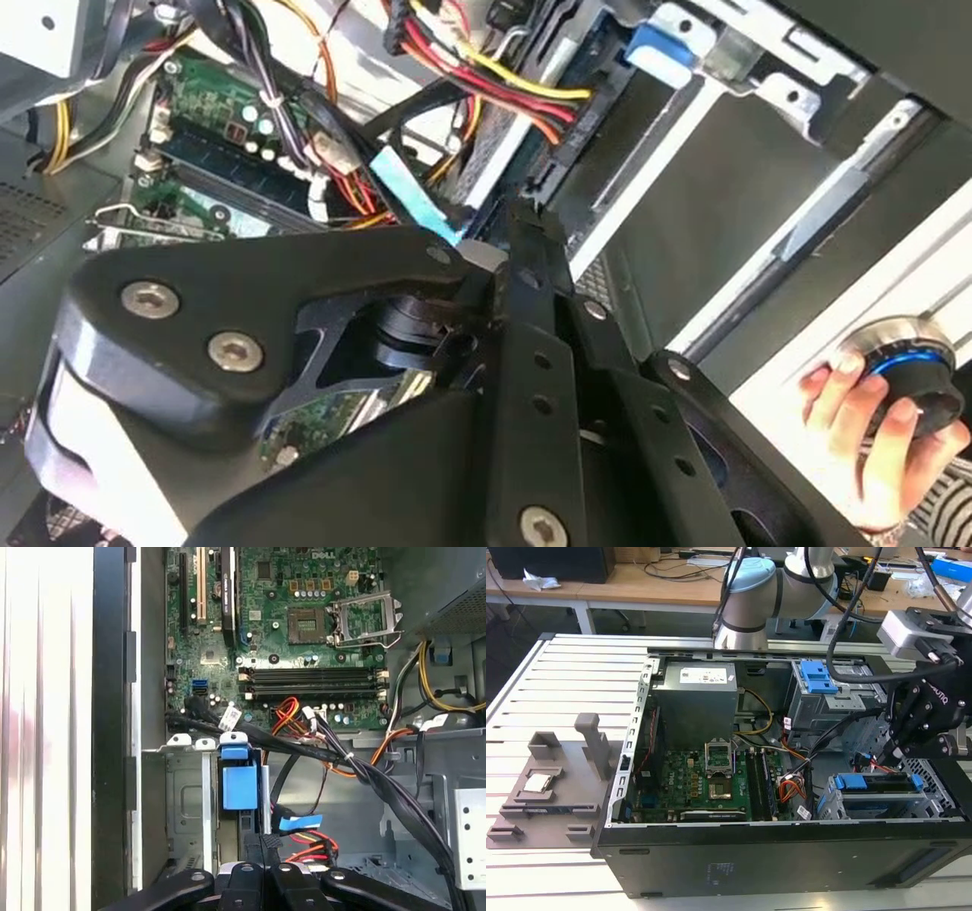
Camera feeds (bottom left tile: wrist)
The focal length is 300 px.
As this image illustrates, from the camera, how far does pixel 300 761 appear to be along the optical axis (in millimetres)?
345

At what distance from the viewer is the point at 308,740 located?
10.86 inches

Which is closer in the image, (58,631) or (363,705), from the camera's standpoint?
(363,705)

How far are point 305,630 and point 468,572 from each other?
0.15 meters

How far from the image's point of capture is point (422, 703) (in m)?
0.34

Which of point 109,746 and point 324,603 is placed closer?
point 109,746

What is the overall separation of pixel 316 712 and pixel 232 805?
158 mm

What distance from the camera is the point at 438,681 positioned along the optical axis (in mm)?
344

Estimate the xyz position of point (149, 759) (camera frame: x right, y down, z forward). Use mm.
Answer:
(-83, 25, 274)

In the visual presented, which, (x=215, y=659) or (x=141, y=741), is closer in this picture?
(x=141, y=741)

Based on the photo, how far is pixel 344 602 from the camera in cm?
33.2

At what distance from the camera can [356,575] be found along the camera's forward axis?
331 millimetres

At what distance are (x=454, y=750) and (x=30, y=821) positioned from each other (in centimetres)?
43.2

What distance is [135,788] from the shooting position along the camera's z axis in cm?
17.7

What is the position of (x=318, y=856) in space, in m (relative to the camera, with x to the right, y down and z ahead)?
(0.053, 0.085, 0.207)

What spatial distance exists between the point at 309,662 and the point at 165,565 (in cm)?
20.1

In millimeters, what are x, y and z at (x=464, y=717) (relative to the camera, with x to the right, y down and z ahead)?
(234, -15, 312)

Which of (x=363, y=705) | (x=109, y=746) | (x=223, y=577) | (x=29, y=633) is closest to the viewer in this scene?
(x=109, y=746)

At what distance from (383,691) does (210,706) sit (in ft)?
0.60

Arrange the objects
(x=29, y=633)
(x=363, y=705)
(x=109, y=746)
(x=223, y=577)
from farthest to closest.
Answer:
(x=29, y=633) > (x=363, y=705) > (x=223, y=577) > (x=109, y=746)

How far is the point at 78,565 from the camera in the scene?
361 mm

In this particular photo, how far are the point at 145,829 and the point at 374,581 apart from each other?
1.164ft

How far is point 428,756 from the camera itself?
259mm
